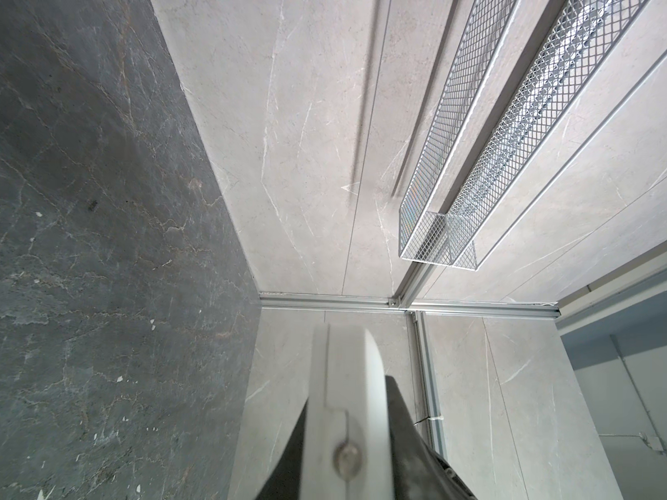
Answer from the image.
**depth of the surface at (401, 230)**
Approximately 45.5 cm

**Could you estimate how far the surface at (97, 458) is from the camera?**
Approximately 24.6 cm

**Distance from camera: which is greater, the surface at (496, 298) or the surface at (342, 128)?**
The surface at (496, 298)

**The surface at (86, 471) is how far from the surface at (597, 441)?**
Approximately 108.1 cm

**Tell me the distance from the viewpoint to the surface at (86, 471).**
Approximately 23.6 cm

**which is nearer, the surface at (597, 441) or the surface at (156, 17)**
The surface at (156, 17)

